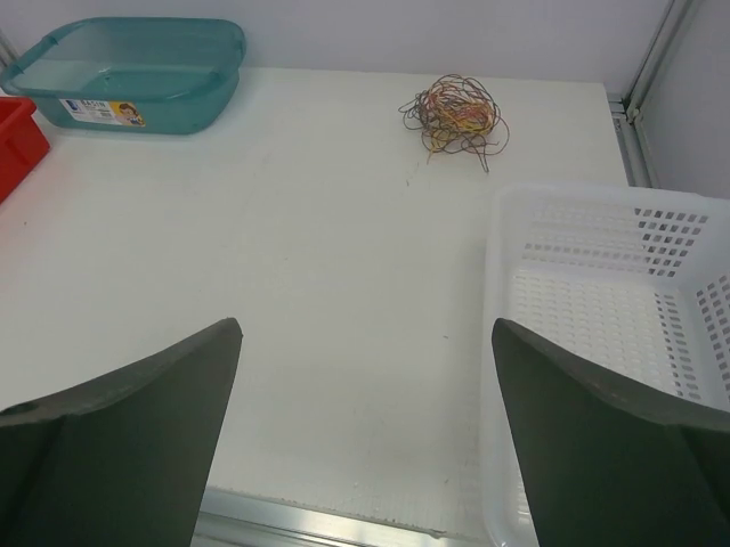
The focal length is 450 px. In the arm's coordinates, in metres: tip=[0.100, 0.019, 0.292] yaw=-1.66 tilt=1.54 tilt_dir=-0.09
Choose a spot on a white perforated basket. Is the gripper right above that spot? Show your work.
White perforated basket: pixel (614, 272)
Where the gripper would land: (385, 499)
Error right in the picture ≈ 0.264 m
Error up in the picture ≈ 0.225 m
Picture right, in the arm's axes = (cos(yaw), sin(yaw)) = (cos(-1.66), sin(-1.66)) = (-0.089, -0.996)
Picture up, in the arm's axes = (-sin(yaw), cos(yaw)) = (0.996, -0.089)
Move = error right × picture right + error up × picture up = 0.264 × (-0.089, -0.996) + 0.225 × (0.996, -0.089) = (0.201, -0.283) m
New position = tip + move = (0.100, 0.019) + (0.201, -0.283) = (0.301, -0.264) m
Length of the move = √(0.201² + (-0.283)²) = 0.347 m
Lined up (within 0.02 m)? 0.347 ≥ 0.02, so no
